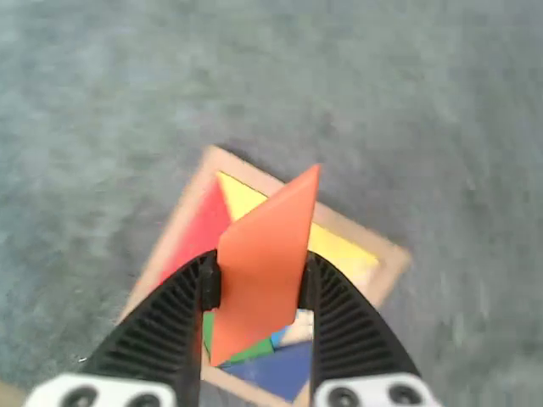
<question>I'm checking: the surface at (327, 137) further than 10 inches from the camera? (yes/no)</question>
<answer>no</answer>
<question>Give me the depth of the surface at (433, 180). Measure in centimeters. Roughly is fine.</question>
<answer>21 centimeters</answer>
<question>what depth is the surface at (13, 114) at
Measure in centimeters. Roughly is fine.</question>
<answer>20 centimeters</answer>
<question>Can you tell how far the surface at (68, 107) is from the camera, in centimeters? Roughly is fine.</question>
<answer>20 centimeters</answer>
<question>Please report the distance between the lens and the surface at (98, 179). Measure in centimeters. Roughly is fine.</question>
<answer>21 centimeters</answer>
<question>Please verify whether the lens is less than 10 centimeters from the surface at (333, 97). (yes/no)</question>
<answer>no</answer>
